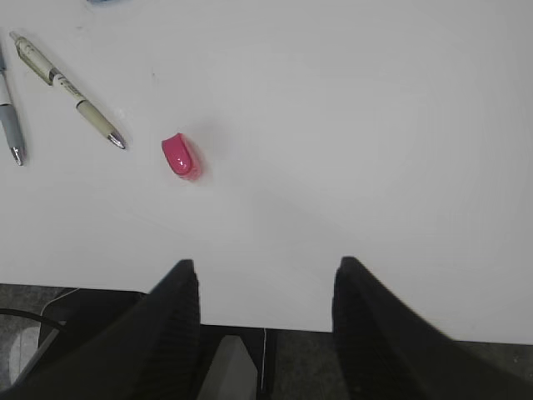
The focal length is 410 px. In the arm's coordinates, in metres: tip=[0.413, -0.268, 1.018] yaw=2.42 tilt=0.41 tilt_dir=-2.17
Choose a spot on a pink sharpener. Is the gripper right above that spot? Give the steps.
Pink sharpener: at (181, 158)
Where the gripper would land: (273, 208)
Offset right in the image ≈ -0.074 m
Offset up in the image ≈ 0.043 m
Image right, in the arm's axes = (cos(yaw), sin(yaw)) = (cos(2.42), sin(2.42)) = (-0.751, 0.661)
Image up, in the arm's axes = (-sin(yaw), cos(yaw)) = (-0.661, -0.751)
Move = offset right × image right + offset up × image up = -0.074 × (-0.751, 0.661) + 0.043 × (-0.661, -0.751) = (0.027, -0.081) m
New position = tip + move = (0.413, -0.268) + (0.027, -0.081) = (0.440, -0.349) m
Distance to move = √(0.027² + (-0.081)²) = 0.085 m
Lined up (within 0.02 m)? 0.085 ≥ 0.02, so no
